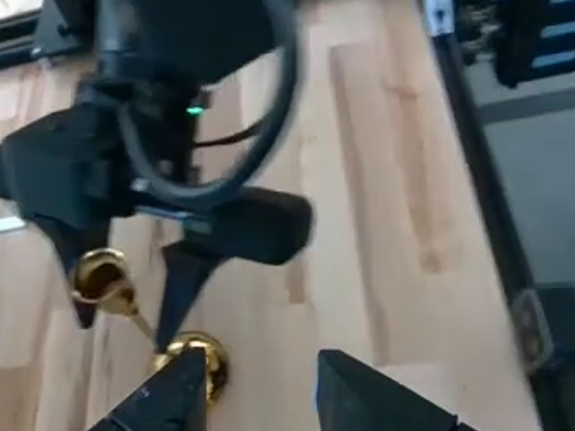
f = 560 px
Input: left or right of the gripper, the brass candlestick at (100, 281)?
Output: Left, no doubt.
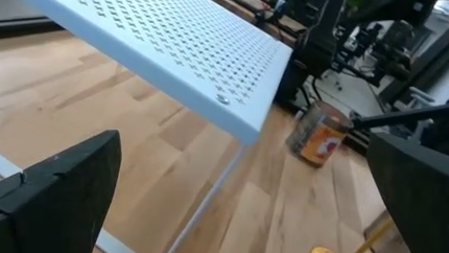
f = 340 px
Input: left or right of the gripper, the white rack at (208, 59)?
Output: Left, no doubt.
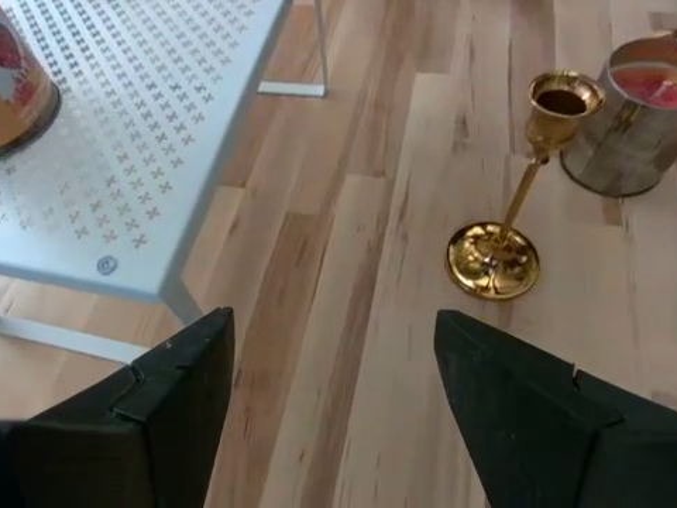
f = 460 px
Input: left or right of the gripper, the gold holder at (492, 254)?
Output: Right, no doubt.
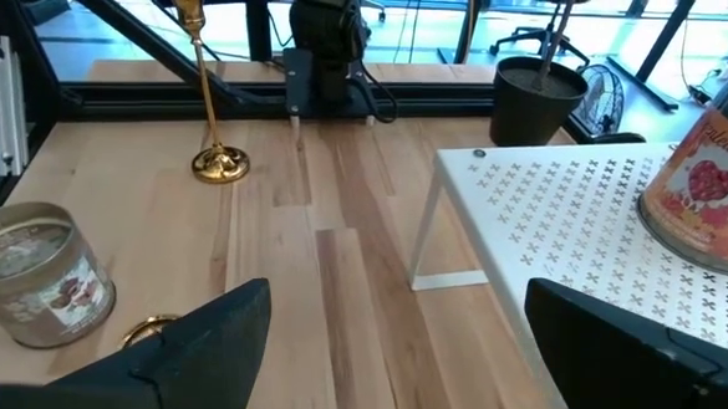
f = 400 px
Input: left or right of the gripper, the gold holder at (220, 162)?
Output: Left, no doubt.
